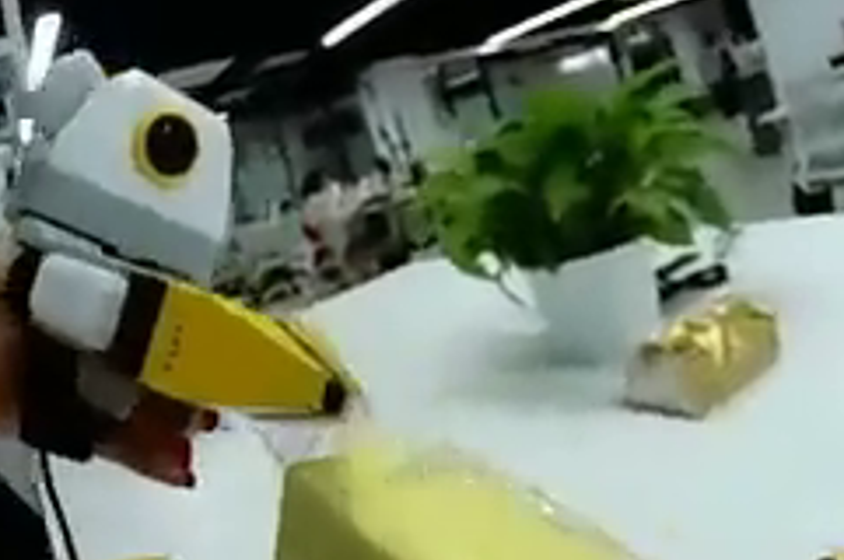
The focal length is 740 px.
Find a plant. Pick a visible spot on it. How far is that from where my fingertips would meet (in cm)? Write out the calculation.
Where the fingertips would meet: pixel (560, 549), depth ≈ 12.8 cm
Plant: pixel (590, 173), depth ≈ 78.6 cm
Ahead = object depth − fingertip depth = 78.6 − 12.8 = 65.8 cm
Right of the fingertips ≈ 8.6 cm
Down from the fingertips ≈ -13.4 cm
Total distance = √(ahead² + right² + down²) = √(65.8² + 8.6² + (-13.4)²) = 67.7 cm
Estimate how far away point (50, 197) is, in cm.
22.3
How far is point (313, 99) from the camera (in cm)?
547.2
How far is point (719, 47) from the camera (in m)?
5.101
